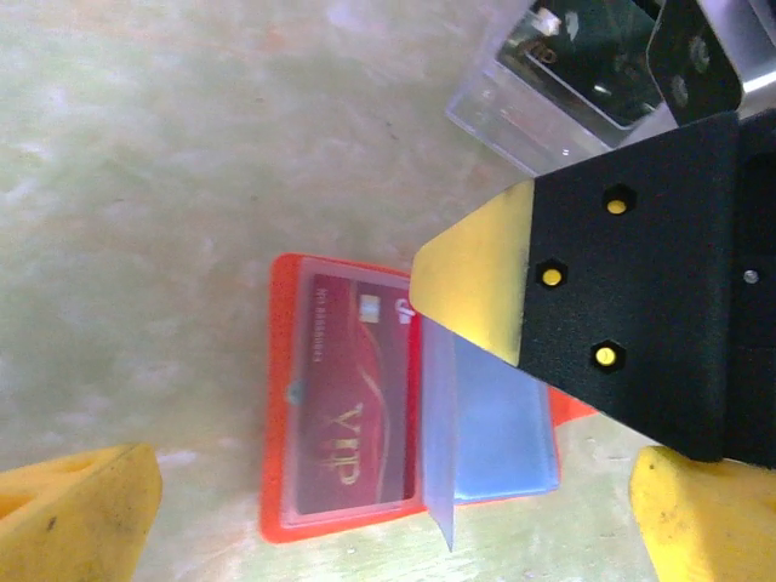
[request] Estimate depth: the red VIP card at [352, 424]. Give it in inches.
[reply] 6.9
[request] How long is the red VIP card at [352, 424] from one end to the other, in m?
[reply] 0.084
